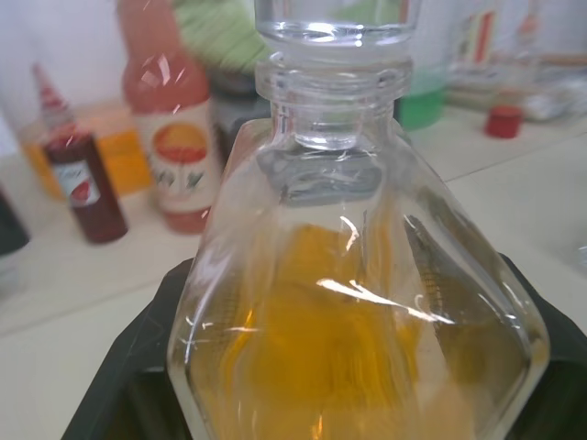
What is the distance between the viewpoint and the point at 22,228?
0.321 m

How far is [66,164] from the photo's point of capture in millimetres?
276

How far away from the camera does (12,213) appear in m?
0.311

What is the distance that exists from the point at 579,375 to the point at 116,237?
0.334m

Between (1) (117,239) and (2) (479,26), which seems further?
(2) (479,26)

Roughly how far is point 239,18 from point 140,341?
0.262 meters

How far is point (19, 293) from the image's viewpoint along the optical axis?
0.279m

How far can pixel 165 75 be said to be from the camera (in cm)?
26.6

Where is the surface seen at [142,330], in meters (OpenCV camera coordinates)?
(-0.026, 0.019, 0.061)

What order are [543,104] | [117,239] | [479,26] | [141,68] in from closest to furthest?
[141,68]
[117,239]
[543,104]
[479,26]

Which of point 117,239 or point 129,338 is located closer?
point 129,338

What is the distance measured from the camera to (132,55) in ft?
0.832

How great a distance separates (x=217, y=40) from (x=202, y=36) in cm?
1.5

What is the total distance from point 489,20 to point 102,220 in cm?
64.3

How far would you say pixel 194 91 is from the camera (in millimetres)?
280

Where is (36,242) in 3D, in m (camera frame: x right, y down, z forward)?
(-0.244, 0.021, 0.338)

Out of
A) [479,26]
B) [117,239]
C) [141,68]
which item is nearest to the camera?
[141,68]

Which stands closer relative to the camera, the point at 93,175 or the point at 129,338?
the point at 129,338

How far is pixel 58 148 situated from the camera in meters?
0.273

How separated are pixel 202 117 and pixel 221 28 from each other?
67 mm

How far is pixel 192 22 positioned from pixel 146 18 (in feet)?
0.128

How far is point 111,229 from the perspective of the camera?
31.3cm

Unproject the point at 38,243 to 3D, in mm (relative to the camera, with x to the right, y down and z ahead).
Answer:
(-240, 22, 336)
